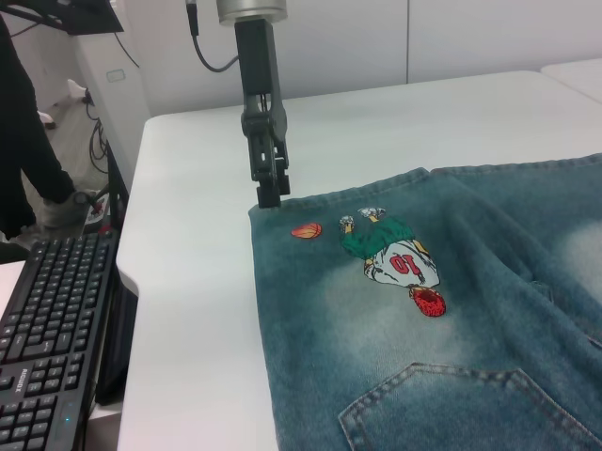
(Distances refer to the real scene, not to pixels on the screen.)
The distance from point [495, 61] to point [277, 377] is 0.672 m.
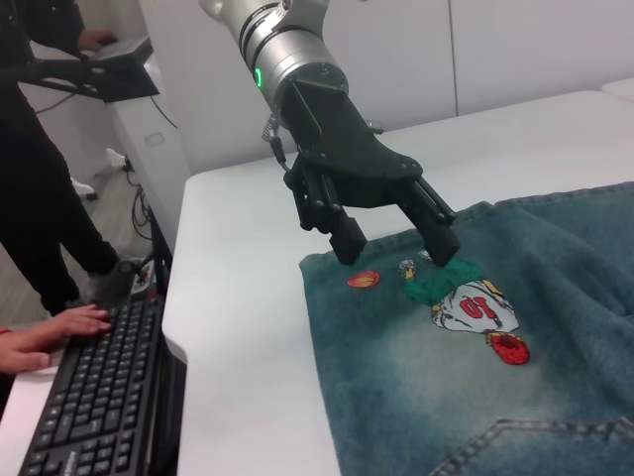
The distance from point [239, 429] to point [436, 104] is 0.597 m.
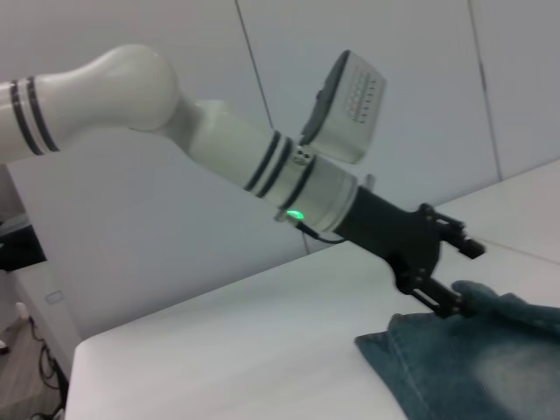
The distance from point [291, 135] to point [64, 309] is 1.106 m.
